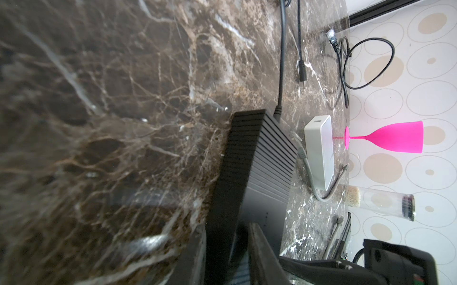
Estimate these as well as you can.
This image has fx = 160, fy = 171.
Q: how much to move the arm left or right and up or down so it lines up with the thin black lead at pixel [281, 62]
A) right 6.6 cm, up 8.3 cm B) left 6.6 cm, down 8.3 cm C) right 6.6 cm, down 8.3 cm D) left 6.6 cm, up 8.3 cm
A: A
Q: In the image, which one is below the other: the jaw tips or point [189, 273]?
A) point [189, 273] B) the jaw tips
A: A
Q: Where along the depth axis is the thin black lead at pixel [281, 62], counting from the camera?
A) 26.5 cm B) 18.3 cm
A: B
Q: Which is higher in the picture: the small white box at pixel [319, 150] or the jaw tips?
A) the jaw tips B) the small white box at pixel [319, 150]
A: B
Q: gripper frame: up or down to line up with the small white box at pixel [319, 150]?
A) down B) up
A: A
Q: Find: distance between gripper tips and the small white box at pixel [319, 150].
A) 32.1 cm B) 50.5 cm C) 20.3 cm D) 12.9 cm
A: C
